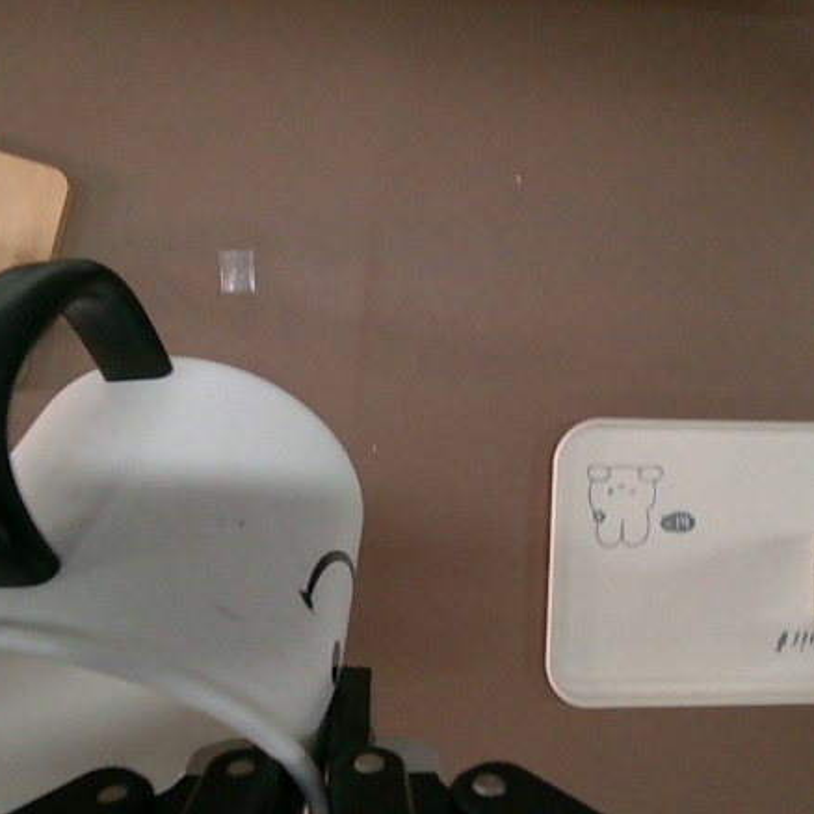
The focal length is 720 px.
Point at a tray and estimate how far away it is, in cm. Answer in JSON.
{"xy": [684, 521], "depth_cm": 54.7}
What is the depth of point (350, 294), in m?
0.52
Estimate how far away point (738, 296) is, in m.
0.54
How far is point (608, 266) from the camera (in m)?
0.54
